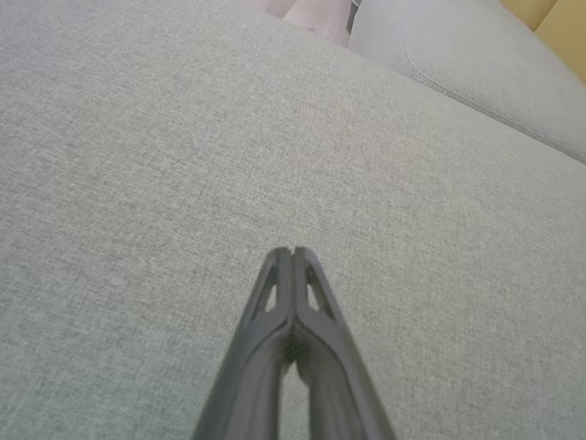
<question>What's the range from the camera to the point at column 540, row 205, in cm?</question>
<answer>29.4 cm</answer>
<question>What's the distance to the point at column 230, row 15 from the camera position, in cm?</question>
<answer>34.9 cm</answer>
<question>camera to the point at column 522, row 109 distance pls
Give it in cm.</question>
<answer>61.0 cm</answer>
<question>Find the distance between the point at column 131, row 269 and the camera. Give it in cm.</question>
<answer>15.3 cm</answer>
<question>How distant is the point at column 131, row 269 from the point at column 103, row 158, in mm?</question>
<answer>60 mm</answer>
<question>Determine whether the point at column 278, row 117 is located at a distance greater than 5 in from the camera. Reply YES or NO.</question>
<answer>YES</answer>
